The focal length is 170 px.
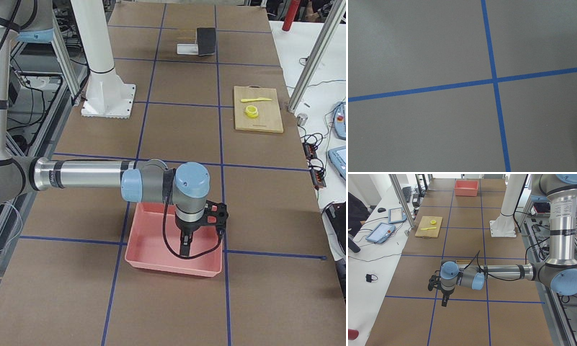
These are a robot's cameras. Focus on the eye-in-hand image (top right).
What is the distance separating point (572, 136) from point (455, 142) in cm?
23.8

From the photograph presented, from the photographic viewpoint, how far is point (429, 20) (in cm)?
38.4

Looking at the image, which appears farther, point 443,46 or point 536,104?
point 443,46

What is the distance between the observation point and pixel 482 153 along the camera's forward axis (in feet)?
1.116

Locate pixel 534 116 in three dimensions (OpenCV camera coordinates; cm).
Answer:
(14.9, 6.0, 34.3)

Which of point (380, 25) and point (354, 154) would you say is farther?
point (380, 25)

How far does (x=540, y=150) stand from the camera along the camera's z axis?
1.095ft

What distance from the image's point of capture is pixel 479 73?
361 mm

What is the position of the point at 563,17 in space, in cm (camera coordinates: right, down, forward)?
(22.3, -15.4, 36.4)

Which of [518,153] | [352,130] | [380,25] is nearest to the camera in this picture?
[518,153]

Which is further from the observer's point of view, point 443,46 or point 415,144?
point 443,46

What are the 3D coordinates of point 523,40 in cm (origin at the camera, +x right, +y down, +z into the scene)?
(13.2, -10.1, 36.4)

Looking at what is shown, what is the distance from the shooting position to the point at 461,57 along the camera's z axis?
0.368 metres

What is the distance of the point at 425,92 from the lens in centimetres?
36.4

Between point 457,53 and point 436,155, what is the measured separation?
0.223 meters

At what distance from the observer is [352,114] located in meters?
0.368

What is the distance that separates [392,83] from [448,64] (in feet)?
0.428

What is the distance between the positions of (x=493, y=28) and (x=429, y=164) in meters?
0.322

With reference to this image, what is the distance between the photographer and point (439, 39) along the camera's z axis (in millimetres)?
377

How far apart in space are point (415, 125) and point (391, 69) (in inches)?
5.36

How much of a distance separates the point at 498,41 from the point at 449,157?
26.9 cm

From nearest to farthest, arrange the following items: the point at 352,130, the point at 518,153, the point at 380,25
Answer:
the point at 518,153
the point at 352,130
the point at 380,25

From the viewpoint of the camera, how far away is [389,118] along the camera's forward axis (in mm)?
362
